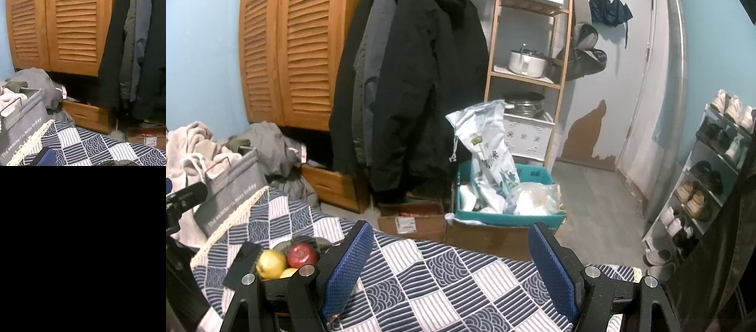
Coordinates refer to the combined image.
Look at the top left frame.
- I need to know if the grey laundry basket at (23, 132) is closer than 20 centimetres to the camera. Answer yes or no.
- no
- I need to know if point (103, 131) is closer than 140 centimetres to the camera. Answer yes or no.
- yes
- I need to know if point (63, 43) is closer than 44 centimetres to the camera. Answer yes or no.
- no
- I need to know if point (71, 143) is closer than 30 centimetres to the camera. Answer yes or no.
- no
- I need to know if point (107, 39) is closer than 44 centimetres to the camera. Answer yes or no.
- no
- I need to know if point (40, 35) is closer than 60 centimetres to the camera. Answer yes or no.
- no
